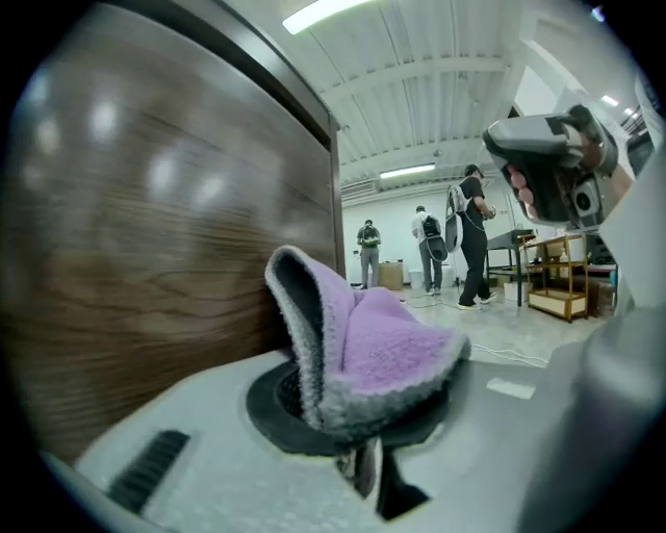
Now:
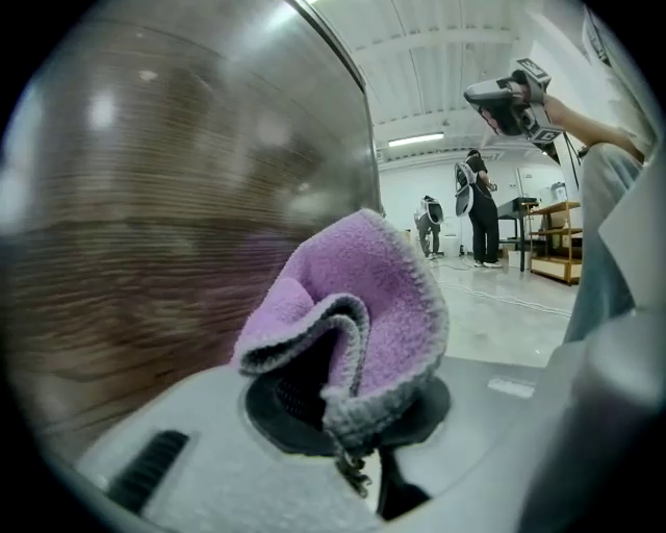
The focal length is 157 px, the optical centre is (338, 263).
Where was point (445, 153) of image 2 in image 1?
[436, 183]
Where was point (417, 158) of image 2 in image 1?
[408, 189]
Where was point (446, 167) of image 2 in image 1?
[437, 196]
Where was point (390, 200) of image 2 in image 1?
[384, 230]
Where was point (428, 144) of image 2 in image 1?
[419, 174]
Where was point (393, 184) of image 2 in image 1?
[385, 215]
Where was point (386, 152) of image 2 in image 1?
[378, 183]
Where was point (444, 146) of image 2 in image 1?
[435, 176]
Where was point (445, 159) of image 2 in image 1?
[436, 189]
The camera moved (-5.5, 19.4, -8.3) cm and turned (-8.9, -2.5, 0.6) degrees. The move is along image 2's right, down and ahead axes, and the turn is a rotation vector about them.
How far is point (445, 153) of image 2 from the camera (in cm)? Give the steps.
Match in image 1: (436, 183)
Lens distortion: too large to triangulate
Estimated depth ≈ 305.7 cm
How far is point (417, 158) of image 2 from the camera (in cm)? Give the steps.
Match in image 1: (408, 189)
Lens distortion: too large to triangulate
Estimated depth ≈ 347.9 cm
